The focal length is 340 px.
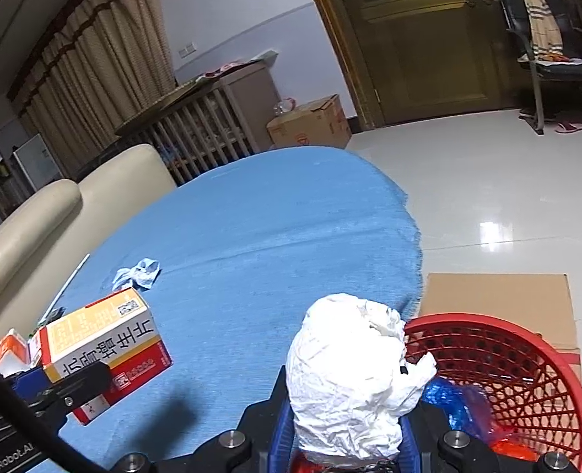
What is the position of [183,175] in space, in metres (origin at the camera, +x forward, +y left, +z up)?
(2.627, 0.873, 0.509)

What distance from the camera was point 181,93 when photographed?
7.058ft

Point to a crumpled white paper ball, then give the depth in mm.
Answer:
(351, 382), 84 mm

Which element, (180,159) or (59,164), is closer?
(180,159)

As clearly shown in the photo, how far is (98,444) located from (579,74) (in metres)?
2.348

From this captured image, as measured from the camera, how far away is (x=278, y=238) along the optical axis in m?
0.445

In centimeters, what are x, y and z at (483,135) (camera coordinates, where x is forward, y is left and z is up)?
(186.8, -120.0, 69.6)

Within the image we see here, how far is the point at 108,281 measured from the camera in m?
0.625

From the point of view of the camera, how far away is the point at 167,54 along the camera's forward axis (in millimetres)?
2694

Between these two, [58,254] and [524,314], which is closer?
[524,314]

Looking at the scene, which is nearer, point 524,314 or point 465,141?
point 524,314

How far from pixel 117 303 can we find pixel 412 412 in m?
0.198

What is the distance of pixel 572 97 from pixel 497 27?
767 mm

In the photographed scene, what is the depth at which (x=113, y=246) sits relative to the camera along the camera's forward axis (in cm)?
81.1

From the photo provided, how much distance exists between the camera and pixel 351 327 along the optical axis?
9.7 cm

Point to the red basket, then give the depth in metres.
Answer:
[527,365], 0.230 metres

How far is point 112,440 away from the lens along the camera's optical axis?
0.902 feet

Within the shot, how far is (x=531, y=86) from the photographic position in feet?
6.322

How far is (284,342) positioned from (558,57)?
2393mm
